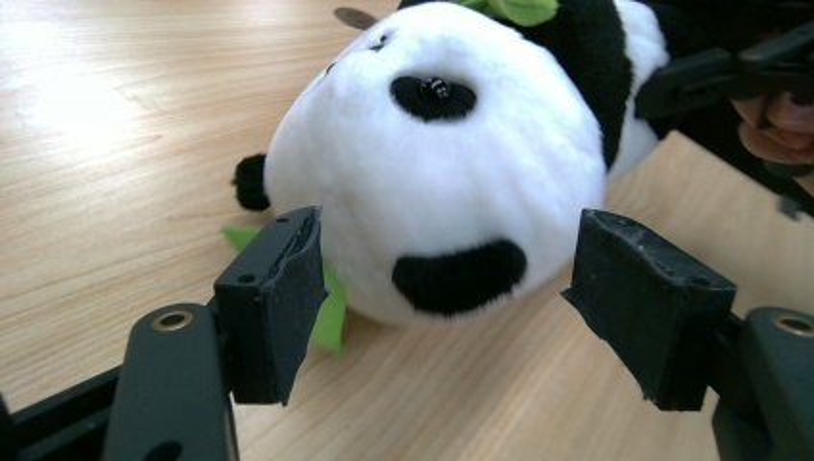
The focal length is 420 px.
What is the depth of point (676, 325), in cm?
6.8
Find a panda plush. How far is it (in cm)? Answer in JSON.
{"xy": [461, 131], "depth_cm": 13.6}
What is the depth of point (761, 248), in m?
0.36
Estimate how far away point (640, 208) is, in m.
0.34
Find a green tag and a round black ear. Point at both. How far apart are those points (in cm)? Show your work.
Green tag: at (327, 335), depth ≈ 16.7 cm
Round black ear: at (246, 181), depth ≈ 19.9 cm
Offset in the image plane ≈ 7.9 cm
Depth offset = 19.9 - 16.7 = 3.2 cm
Straight-line distance = sqrt(offset in the image plane^2 + depth offset^2) = sqrt(7.9^2 + 3.2^2) = 8.5 cm
